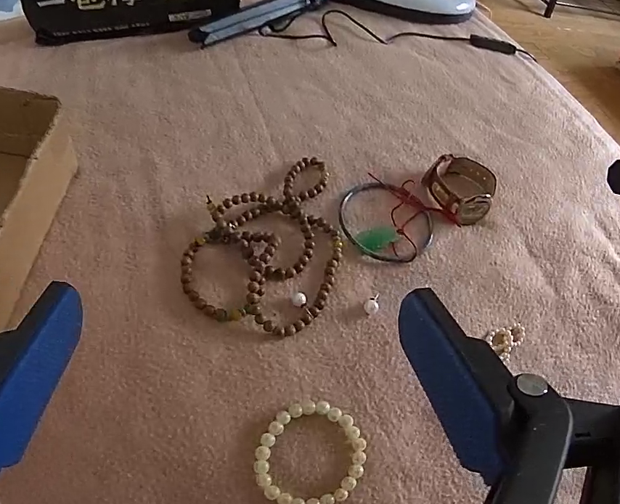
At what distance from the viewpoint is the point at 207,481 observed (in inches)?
8.10

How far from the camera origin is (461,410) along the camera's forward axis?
87mm

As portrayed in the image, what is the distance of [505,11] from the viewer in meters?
1.45

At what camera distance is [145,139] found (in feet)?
1.08

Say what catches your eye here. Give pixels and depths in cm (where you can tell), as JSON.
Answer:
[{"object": "pink blanket", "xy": [161, 118], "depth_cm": 34.5}, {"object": "green pendant", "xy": [375, 241], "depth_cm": 30.8}, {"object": "watch", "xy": [460, 189], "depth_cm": 34.8}, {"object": "cream bead bracelet", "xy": [309, 454]}]

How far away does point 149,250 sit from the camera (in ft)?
0.90

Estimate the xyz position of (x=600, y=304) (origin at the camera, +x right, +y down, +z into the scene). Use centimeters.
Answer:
(23.6, 5.4, 30.7)

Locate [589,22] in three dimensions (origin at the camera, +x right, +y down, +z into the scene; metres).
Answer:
(1.413, -0.994, 1.647)

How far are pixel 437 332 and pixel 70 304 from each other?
0.293ft

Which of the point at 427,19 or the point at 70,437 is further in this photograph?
the point at 427,19

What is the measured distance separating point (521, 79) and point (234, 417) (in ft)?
1.62

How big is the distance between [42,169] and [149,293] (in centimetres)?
10.0

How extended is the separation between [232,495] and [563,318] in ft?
0.83

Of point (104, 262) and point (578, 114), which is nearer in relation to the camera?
point (104, 262)

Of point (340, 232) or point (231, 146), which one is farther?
point (231, 146)

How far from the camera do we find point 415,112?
15.96 inches

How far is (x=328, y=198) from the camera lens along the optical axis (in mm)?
325

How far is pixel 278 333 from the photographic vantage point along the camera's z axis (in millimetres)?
258
